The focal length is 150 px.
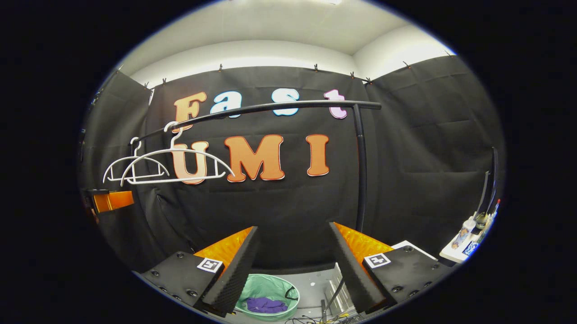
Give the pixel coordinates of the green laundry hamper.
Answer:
[271,288]

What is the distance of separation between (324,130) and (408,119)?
0.680 meters

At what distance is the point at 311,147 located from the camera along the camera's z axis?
37.21 inches

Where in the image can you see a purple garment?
(266,305)

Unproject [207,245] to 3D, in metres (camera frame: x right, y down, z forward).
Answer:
(-0.694, 0.764, 0.888)

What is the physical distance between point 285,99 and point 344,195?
89.2 centimetres

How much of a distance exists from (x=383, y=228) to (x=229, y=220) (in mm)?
1240

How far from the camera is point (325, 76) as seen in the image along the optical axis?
1001 millimetres

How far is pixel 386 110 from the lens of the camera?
35.84 inches

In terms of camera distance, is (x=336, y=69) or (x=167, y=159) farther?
(x=336, y=69)

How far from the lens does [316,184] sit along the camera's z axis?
37.80 inches

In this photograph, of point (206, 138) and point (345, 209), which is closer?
point (206, 138)

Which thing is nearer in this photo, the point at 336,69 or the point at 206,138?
the point at 206,138

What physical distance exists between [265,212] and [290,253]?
0.500 m

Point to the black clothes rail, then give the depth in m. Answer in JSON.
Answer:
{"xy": [288, 105], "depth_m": 0.283}

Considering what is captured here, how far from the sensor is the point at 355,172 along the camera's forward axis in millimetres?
996

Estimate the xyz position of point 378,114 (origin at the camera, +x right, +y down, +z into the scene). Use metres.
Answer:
(0.754, -0.495, 0.982)

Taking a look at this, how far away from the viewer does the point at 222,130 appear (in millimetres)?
861

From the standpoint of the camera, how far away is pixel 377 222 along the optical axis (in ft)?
3.219

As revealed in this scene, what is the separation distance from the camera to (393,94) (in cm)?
81.9
